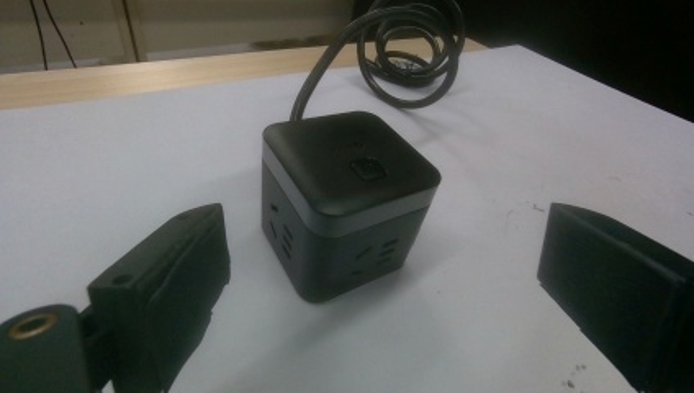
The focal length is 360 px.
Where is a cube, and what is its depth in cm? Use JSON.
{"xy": [347, 203], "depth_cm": 12.3}
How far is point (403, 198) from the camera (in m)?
0.134
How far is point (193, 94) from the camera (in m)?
0.266
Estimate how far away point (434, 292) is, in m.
0.170
